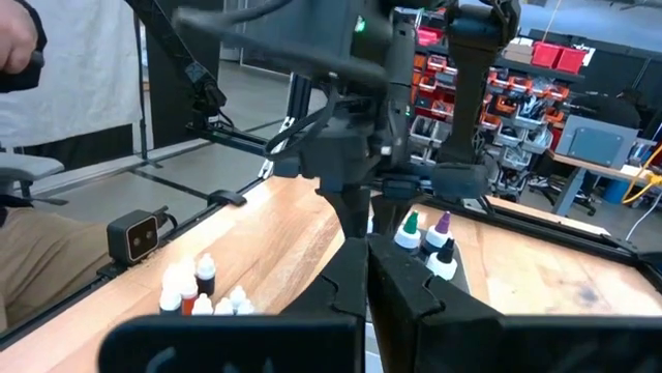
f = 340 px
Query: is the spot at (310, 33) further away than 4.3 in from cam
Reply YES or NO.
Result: YES
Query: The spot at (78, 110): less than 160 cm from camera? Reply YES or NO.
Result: NO
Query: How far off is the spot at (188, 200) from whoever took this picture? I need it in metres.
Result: 2.162 m
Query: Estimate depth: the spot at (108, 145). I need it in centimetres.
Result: 227.6 cm
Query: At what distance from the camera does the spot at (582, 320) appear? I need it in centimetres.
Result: 3.5 cm
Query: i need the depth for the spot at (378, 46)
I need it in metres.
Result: 0.229 m
